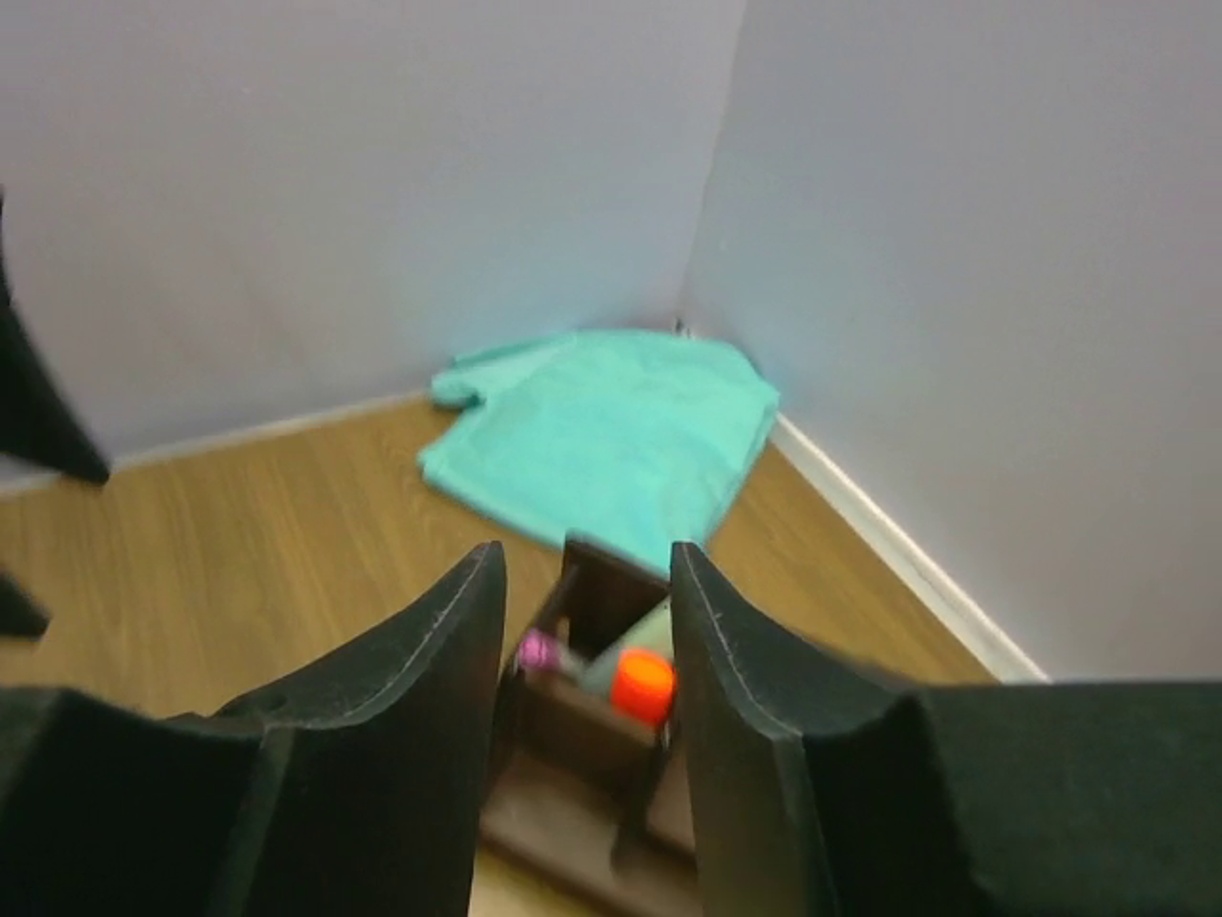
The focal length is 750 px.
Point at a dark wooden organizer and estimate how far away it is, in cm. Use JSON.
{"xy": [587, 803], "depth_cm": 38.8}
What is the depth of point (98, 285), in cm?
51.2
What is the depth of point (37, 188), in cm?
45.8
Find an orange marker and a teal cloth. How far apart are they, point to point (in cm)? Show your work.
Orange marker: at (642, 688), depth: about 32.9 cm
Teal cloth: at (613, 438), depth: about 64.9 cm
Offset across the image: about 12.1 cm
Depth offset = 64.9 - 32.9 = 32.0 cm
Straight-line distance = sqrt(offset across the image^2 + depth offset^2) = sqrt(12.1^2 + 32.0^2) = 34.2 cm
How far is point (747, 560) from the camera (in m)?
0.585
